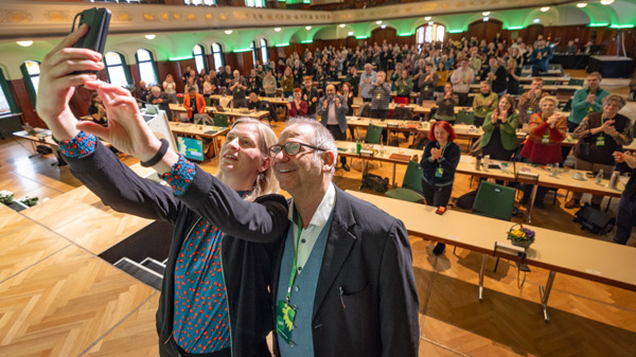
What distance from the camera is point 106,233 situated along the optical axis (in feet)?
14.4

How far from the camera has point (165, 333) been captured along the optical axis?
1.54 meters

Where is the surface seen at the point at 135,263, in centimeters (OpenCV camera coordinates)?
(-222, 103, 389)

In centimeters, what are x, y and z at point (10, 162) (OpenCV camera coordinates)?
(-859, -44, 892)

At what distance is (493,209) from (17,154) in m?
12.6

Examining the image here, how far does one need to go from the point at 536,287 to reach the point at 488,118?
122 inches

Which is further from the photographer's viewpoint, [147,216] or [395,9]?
[395,9]

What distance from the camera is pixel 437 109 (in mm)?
7562

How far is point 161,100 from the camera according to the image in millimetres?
9750

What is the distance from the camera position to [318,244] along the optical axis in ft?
4.40

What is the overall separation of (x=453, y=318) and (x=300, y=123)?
9.89ft

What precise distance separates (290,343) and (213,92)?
14.0 meters

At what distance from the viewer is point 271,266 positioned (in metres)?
1.50

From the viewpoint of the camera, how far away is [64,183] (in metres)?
7.38

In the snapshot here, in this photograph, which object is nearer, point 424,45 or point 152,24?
point 152,24

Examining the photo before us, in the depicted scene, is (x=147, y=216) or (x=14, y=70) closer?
(x=147, y=216)

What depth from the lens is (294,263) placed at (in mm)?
1384

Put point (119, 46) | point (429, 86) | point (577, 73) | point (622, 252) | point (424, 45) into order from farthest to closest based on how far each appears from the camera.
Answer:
point (424, 45)
point (577, 73)
point (119, 46)
point (429, 86)
point (622, 252)

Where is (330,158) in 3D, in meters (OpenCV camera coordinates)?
(0.05, -0.09, 1.36)

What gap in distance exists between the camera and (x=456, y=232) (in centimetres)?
327

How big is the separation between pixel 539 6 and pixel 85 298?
79.1 ft

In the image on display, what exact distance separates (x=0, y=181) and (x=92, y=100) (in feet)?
10.7

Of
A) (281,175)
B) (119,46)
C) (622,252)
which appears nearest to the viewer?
(281,175)
